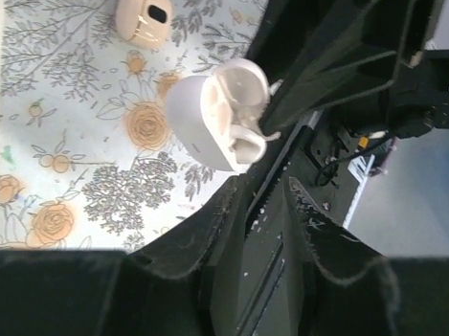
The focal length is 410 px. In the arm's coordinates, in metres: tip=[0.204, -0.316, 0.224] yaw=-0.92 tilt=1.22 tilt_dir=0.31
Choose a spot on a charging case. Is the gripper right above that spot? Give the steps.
Charging case: at (219, 100)
Spot straight below the gripper: (68, 203)
Error right in the picture: about 0.007 m
Error up in the picture: about 0.041 m
Picture right, in the arm's axes = (cos(yaw), sin(yaw)) = (cos(-0.92), sin(-0.92)) = (0.606, -0.796)
Picture up, in the arm's axes = (-sin(yaw), cos(yaw)) = (0.796, 0.606)
Move = error right * picture right + error up * picture up = 0.007 * (0.606, -0.796) + 0.041 * (0.796, 0.606) = (0.037, 0.019) m
New position = tip + move = (0.204, -0.316) + (0.037, 0.019) = (0.241, -0.297) m
Distance to move = sqrt(0.037^2 + 0.019^2) = 0.042 m
Lined up (within 0.02 m)? 0.042 >= 0.02, so no
